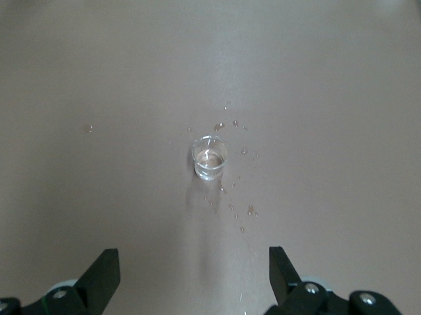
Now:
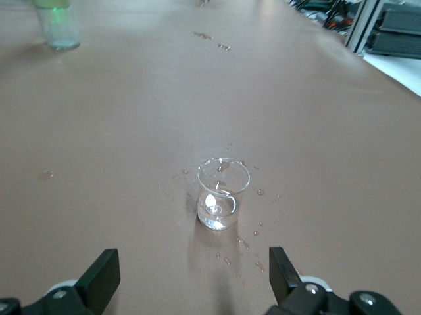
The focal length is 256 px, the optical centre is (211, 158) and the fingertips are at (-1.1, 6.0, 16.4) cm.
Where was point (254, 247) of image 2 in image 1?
[230, 194]
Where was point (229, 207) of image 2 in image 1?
[218, 163]
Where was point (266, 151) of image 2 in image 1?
[258, 112]
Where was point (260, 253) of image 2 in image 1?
[233, 199]
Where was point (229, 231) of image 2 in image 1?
[215, 182]
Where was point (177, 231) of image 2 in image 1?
[179, 180]
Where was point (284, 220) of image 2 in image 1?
[256, 175]
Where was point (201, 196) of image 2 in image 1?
[197, 156]
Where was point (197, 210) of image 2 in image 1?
[194, 166]
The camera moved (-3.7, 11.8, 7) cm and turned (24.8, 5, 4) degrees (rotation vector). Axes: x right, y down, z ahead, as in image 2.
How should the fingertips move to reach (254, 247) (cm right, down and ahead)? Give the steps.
In image 1: (230, 194)
Lens distortion: small
Corrected for the turn = (230, 194) rotated by (-24.8, -5, -4) degrees = (216, 322)
Parallax in y = 322 - 247 = 75 px
Pixels from centre = 322 - 158 = 164 px
Depth = (focal length * move down - pixels from centre * move ahead) / parallax = (256 * 11.8 - 164 * 7) / 75 = (3020.8 - 1148) / 75 = 1872.8 / 75 = 25.0 cm
Right of the camera = (x - centre x) * depth / focal length = (254 - 211) * 25.0 / 256 = 4.2 cm
Down from the camera = (y - centre y) * depth / focal length = (247 - 158) * 25.0 / 256 = 8.7 cm
Offset = (right, down, depth) - fingertips = (4.2, 8.7, 25.0) - (-1.1, 6.0, 16.4) = (5.3, 2.7, 8.6) cm
Would the fingertips close on that exact spot? no
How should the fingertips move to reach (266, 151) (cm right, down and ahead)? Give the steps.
In image 1: (258, 112)
Lens distortion: small
Corrected for the turn = (258, 112) rotated by (-24.8, -5, -4) degrees = (236, 222)
Parallax in y = 222 - 151 = 71 px
Pixels from centre = 222 - 158 = 64 px
Depth = (focal length * move down - pixels from centre * move ahead) / parallax = (256 * 11.8 - 64 * 7) / 71 = (3020.8 - 448) / 71 = 2572.8 / 71 = 36.2 cm
Right of the camera = (x - centre x) * depth / focal length = (266 - 211) * 36.2 / 256 = 7.8 cm
Down from the camera = (y - centre y) * depth / focal length = (151 - 158) * 36.2 / 256 = -1.0 cm
Offset = (right, down, depth) - fingertips = (7.8, -1.0, 36.2) - (-1.1, 6.0, 16.4) = (8.9, -7.0, 19.8) cm
Would the fingertips close on that exact spot? no
